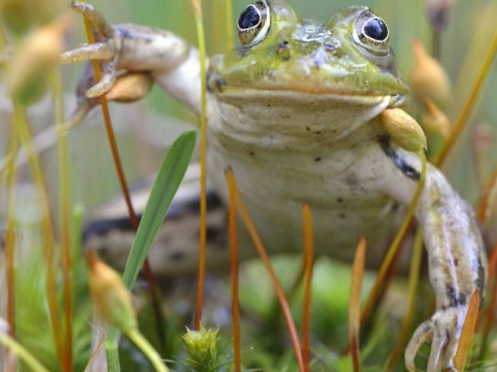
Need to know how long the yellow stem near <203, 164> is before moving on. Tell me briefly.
It comes to about 2.6cm.
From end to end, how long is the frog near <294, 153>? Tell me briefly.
Roughly 4.5cm at its longest.
